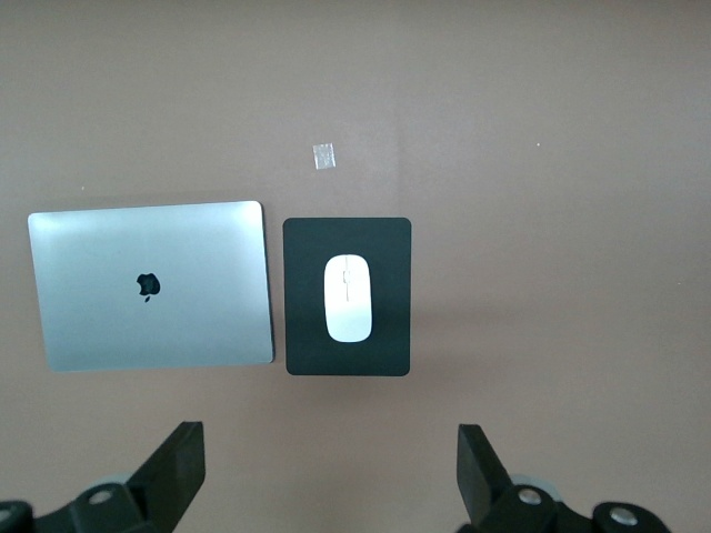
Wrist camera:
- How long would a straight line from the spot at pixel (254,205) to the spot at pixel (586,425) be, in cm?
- 52.0cm
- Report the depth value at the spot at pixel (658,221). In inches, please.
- 21.1in
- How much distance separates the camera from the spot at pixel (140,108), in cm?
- 53.4cm
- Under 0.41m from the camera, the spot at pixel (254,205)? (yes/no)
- no
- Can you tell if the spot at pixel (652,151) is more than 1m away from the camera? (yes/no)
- no
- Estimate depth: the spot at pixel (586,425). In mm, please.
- 569mm
